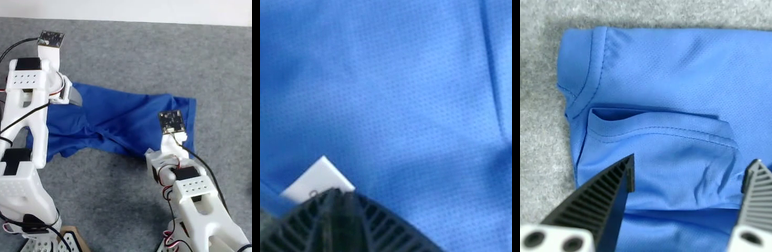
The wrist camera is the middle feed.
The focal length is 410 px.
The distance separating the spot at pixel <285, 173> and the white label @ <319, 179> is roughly 1.2cm.
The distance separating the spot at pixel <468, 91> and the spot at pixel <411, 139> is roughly 2.6cm.
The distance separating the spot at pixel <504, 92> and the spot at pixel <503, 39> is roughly 1.8cm.
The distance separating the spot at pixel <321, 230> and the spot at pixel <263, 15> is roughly 8.0cm.
